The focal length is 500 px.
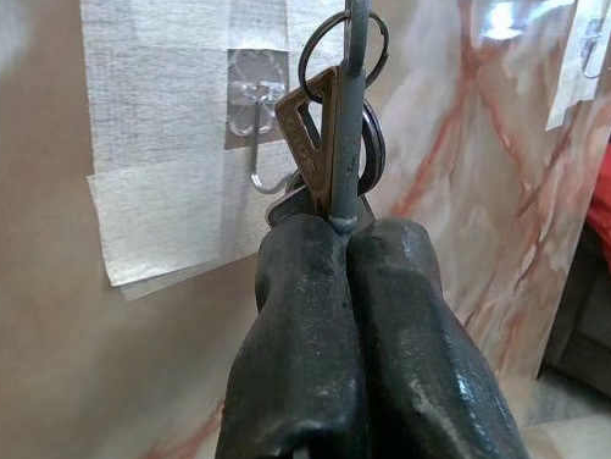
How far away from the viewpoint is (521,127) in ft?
0.942

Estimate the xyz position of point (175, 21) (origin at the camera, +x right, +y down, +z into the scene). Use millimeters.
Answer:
(-29, -46, 108)

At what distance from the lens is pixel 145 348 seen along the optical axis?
13.3 centimetres

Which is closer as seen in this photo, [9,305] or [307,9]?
[9,305]

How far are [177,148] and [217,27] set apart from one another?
0.031 m

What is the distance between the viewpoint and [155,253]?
0.125 metres

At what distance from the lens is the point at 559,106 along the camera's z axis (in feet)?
1.069

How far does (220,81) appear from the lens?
0.401ft

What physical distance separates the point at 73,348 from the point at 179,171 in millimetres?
50

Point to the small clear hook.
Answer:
[257,131]

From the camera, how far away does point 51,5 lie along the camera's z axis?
0.296 feet

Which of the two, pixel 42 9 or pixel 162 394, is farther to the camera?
pixel 162 394

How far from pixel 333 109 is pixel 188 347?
85 millimetres

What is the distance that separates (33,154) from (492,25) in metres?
0.202

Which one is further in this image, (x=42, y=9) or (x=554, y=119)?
(x=554, y=119)

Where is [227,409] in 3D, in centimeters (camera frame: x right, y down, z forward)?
(-1.1, 2.4, 6.6)

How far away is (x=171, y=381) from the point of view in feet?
0.475

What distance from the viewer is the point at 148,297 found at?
128 mm
